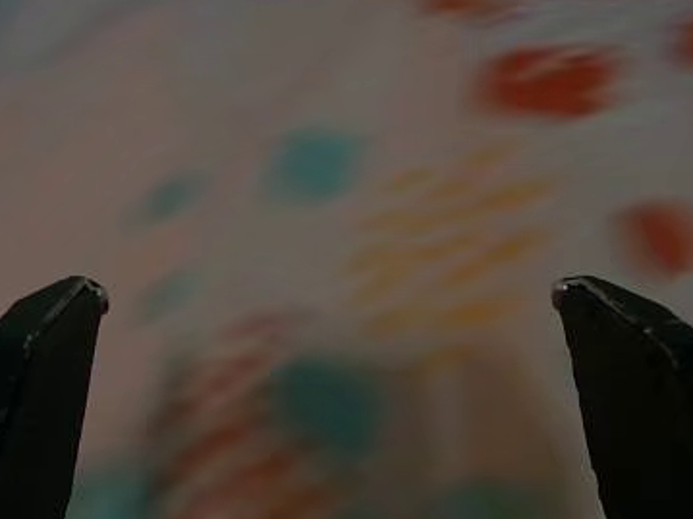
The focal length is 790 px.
**The spot at (682, 485) and the spot at (319, 442): how much farther off is the second one? Report lengths in centimetres.**
9.2 cm

**How far from the camera would you say the spot at (255, 487) is? Report lengths in centimetres.**
17.5 cm

**What's the camera depth reading for the spot at (612, 460)? Report lengths in centimetres.**
10.1 cm

**How long would a straight line from the spot at (385, 319) to the spot at (682, 485) be? Report lengths in centimetres.**
10.9 cm

**What's the depth to the spot at (448, 163)? Report lengths in centimetres.**
20.7 cm

**The spot at (319, 442) to the spot at (612, 460), how far? Report lengths in centimetres.**
8.7 cm

**Find the distance between the spot at (448, 163) and the spot at (603, 240). Report lengths in centimetres.**
4.6 cm

